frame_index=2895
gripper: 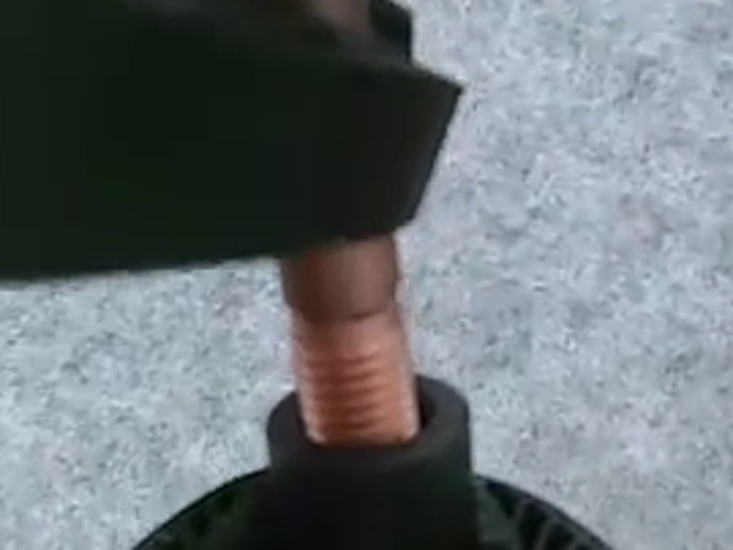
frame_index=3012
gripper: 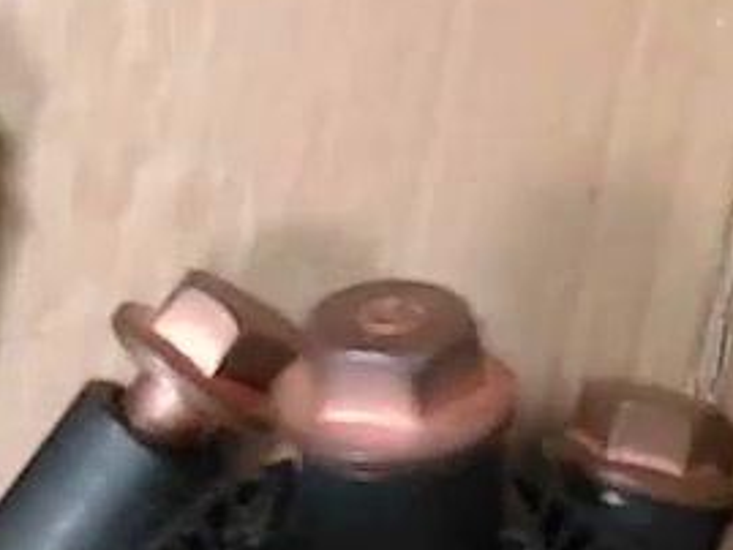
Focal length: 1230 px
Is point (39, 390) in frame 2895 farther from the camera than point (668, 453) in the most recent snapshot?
yes

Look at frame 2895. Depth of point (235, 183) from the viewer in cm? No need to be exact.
8 cm

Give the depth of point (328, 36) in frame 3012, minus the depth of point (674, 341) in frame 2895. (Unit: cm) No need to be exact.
-11 cm

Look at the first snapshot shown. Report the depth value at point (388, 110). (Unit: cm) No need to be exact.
8 cm

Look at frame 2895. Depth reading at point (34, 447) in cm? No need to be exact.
25 cm

